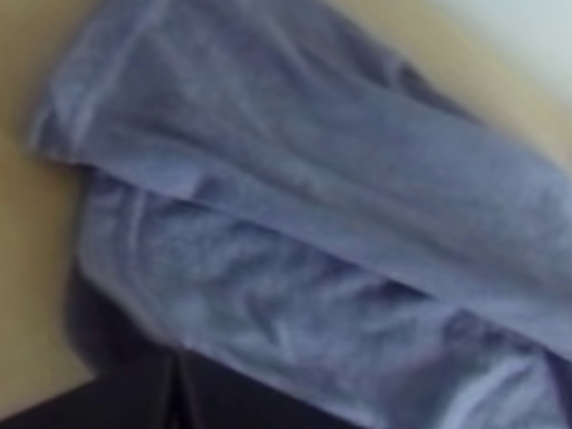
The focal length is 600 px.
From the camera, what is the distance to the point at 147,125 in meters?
0.228

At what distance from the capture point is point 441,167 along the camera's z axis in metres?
0.327

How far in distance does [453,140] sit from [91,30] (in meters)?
0.209

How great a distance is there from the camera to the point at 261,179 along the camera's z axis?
9.63 inches

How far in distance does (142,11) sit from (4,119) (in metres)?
0.084

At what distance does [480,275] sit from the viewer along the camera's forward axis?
303 mm

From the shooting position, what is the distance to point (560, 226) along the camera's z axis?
1.228 feet

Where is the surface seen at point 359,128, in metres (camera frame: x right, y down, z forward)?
(0.038, -0.043, 0.303)

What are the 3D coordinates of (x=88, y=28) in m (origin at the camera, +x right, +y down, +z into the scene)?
(-0.081, -0.079, 0.236)

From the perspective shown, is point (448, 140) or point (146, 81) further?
point (448, 140)

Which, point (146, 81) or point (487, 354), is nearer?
point (146, 81)

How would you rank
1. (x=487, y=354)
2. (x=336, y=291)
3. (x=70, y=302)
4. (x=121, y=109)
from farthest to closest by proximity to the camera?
1. (x=487, y=354)
2. (x=336, y=291)
3. (x=121, y=109)
4. (x=70, y=302)

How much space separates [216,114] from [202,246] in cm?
5.8

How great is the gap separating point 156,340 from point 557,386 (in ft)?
0.812

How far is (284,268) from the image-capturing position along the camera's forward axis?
9.78 inches

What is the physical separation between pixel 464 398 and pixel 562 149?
26.0cm

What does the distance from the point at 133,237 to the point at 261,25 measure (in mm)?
136

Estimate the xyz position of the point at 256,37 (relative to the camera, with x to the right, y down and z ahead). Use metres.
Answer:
(-0.013, -0.087, 0.289)

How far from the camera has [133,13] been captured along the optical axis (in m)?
0.252

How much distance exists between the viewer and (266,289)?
0.240m

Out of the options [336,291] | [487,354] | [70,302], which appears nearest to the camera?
[70,302]

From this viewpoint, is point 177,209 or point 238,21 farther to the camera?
point 238,21

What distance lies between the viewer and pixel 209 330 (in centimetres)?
21.9
